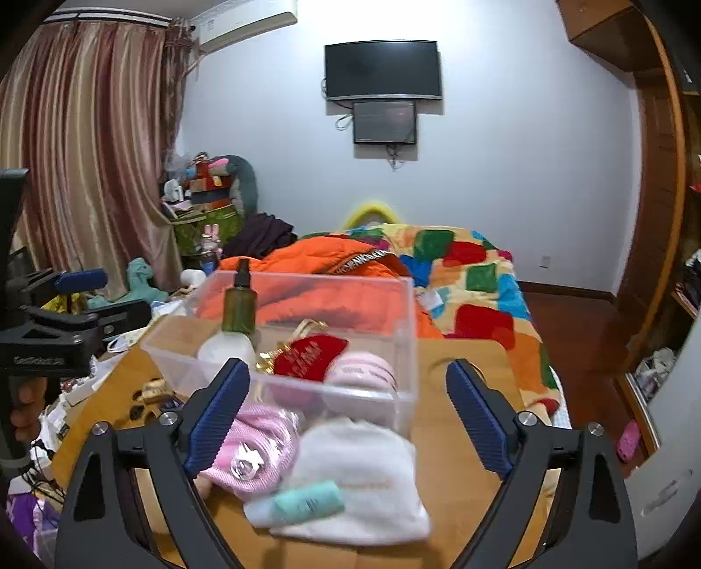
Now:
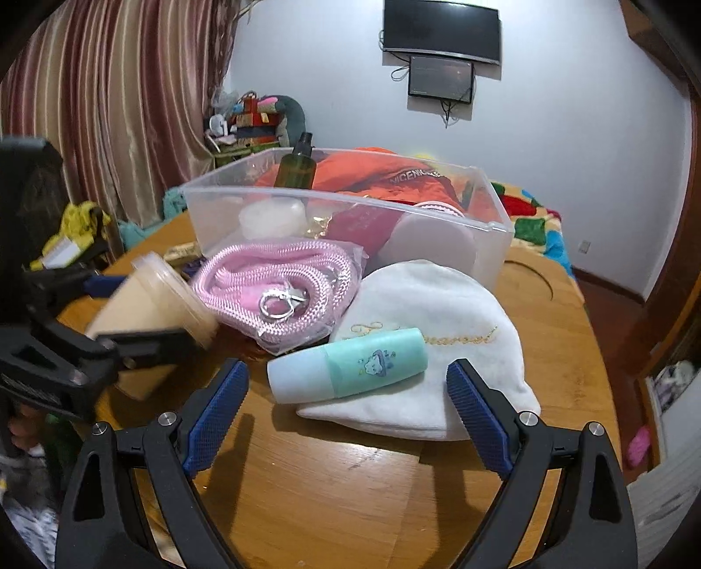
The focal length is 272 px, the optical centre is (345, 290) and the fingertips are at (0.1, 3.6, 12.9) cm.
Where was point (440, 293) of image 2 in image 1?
[353, 451]
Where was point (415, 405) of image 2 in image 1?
[342, 527]
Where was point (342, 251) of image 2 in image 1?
[284, 421]
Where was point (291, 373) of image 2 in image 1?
[257, 512]
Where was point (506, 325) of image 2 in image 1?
[404, 471]
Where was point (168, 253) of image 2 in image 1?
[144, 389]
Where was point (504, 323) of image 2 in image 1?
[402, 470]
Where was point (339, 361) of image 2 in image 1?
[284, 507]
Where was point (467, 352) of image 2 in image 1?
[374, 494]
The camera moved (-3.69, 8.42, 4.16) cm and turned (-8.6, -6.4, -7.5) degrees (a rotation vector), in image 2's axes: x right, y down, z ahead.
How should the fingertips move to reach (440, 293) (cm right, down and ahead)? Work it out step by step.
Same point in image 1: (353, 451)
Lens distortion: too large to triangulate
Estimated depth ≈ 13.4 cm
Right of the camera ≈ 4.9 cm
Down from the camera ≈ 0.1 cm
From the fingertips = (right, down, depth) − fingertips = (4.9, 0.1, 13.4) − (0.1, 3.6, 12.9) = (4.8, -3.5, 0.5) cm
Would the fingertips close on that exact spot? no
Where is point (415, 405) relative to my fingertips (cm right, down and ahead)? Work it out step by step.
Same point in image 1: (342, 527)
Lens distortion: too large to triangulate
Estimated depth ≈ 10.9 cm
Right of the camera ≈ 3.1 cm
Down from the camera ≈ 5.1 cm
From the fingertips = (right, down, depth) − fingertips = (3.1, 5.1, 10.9) − (0.1, 3.6, 12.9) = (3.0, 1.5, -2.0) cm
Would the fingertips close on that exact spot? maybe
